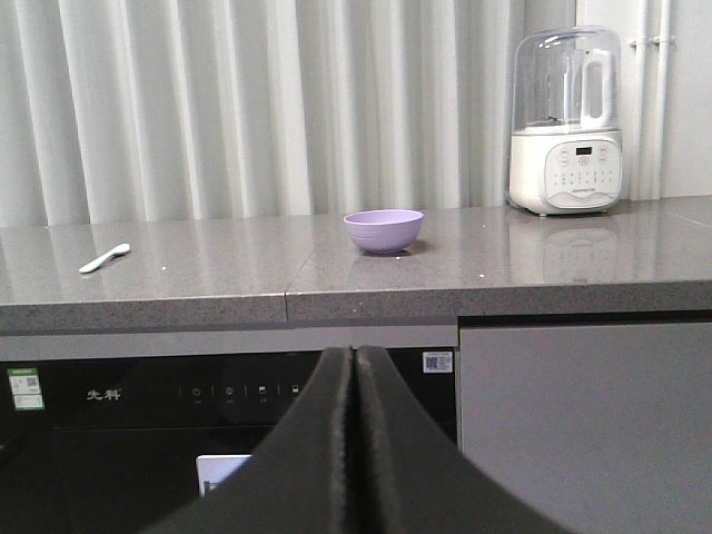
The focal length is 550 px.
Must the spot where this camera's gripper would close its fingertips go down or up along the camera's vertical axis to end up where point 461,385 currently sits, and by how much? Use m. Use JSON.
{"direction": "down", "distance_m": 0.160}

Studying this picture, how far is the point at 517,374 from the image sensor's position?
762 mm

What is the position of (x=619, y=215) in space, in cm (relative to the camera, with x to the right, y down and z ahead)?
(52.0, -6.8, 110.4)

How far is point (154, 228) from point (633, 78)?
3.672 ft

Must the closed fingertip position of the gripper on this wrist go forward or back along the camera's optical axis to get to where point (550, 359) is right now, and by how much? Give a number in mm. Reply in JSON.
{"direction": "forward", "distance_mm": 613}

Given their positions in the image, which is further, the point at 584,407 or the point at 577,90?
the point at 577,90

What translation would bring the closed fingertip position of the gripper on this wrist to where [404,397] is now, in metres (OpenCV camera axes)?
(0.008, -0.005, -0.027)

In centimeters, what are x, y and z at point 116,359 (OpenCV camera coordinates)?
(-33.7, 15.5, 78.2)

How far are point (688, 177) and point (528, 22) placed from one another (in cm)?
50.6

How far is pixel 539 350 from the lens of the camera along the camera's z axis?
74.7 cm

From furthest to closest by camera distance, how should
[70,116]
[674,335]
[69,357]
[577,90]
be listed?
[70,116] > [577,90] > [69,357] > [674,335]

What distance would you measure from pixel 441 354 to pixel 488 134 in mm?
716

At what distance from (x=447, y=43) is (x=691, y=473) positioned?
939mm

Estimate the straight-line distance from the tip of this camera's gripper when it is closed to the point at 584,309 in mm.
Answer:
655

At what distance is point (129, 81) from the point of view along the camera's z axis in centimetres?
132.2

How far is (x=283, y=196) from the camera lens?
138.2cm

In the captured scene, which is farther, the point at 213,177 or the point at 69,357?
the point at 213,177

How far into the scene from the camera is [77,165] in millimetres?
1430

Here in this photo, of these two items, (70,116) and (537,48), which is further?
(70,116)

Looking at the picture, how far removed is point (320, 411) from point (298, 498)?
26mm

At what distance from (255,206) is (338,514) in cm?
133.6

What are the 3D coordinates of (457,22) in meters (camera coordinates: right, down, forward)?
(0.224, -0.502, 1.229)

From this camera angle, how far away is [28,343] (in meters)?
0.782

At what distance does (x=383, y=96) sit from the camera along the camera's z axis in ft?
4.261

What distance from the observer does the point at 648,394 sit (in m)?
0.737

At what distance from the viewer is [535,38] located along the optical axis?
1166 millimetres

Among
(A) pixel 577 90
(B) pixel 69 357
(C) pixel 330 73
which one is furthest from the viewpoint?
(C) pixel 330 73
